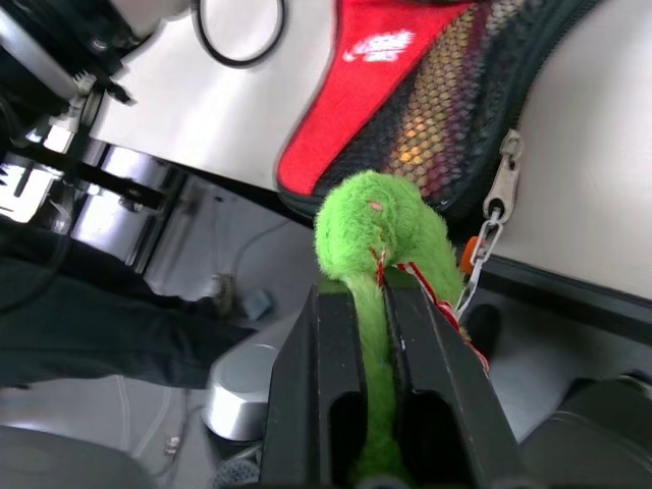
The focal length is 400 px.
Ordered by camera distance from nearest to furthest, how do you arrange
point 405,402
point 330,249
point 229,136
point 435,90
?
point 405,402 → point 330,249 → point 435,90 → point 229,136

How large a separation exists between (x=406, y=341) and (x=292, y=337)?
20 millimetres

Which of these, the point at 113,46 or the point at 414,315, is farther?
the point at 113,46

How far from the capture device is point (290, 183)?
0.757 feet

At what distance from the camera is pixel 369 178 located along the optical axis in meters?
0.105

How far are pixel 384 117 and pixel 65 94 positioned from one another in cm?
16.2

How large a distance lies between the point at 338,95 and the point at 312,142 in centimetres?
3.0

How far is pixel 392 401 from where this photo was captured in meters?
0.065

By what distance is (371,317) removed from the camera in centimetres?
7.4

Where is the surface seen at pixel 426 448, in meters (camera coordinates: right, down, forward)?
(0.017, 0.032, 0.062)

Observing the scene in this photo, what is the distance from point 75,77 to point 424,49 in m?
0.176

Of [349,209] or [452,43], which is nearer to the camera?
[349,209]

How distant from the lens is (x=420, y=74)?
0.194 m

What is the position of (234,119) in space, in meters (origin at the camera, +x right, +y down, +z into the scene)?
(-0.071, -0.103, 0.333)

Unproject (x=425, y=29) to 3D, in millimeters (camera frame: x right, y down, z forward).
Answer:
(52, -107, 199)

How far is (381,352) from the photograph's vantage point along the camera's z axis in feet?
0.230

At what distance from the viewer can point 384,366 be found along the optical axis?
6.8 cm

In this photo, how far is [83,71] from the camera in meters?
0.203

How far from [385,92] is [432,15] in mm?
43

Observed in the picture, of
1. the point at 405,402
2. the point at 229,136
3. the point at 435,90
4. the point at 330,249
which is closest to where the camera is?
the point at 405,402

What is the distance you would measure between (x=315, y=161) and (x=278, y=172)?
0.096ft

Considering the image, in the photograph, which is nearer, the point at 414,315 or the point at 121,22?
the point at 414,315

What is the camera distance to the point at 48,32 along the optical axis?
183mm
